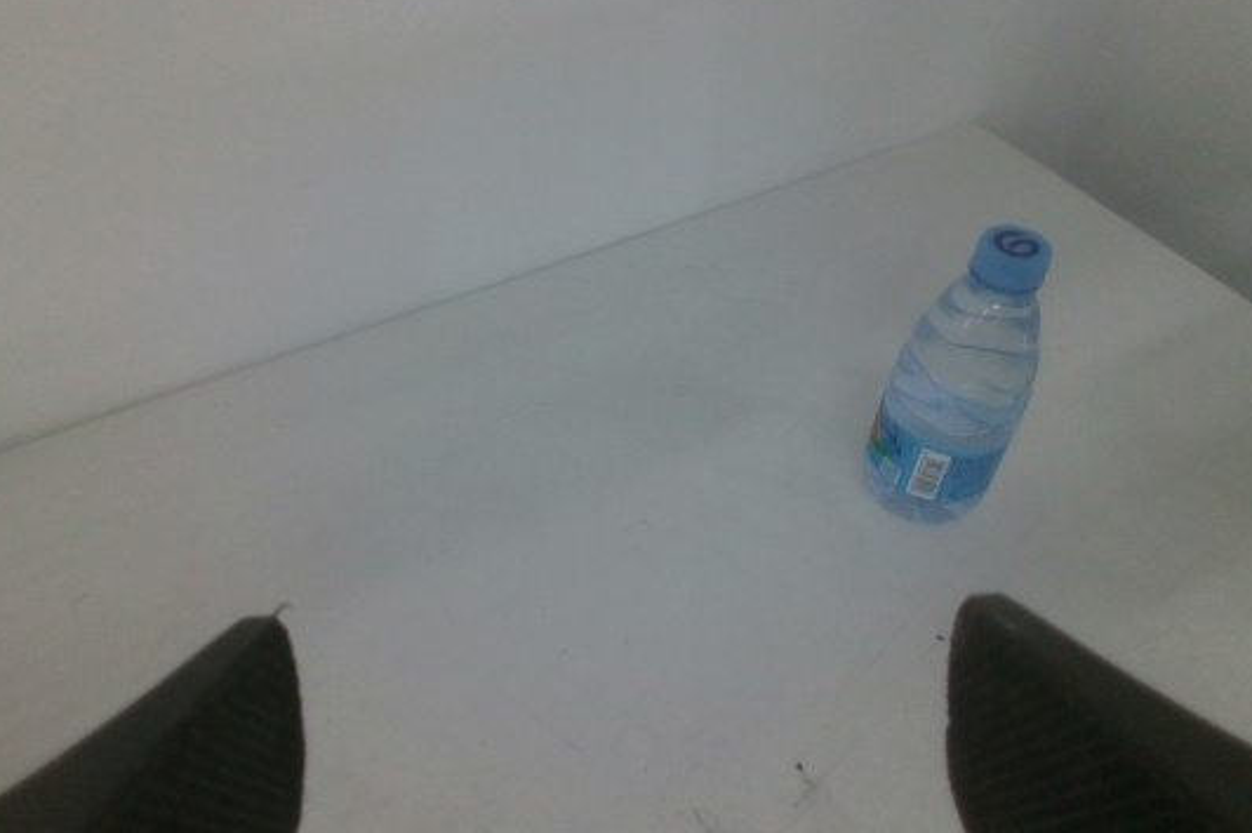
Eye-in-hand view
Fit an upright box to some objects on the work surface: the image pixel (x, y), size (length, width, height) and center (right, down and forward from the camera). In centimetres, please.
clear plastic water bottle: [959, 391]; [6.1, 3.6, 16.2]; [15.6, -0.9, 51.2] cm

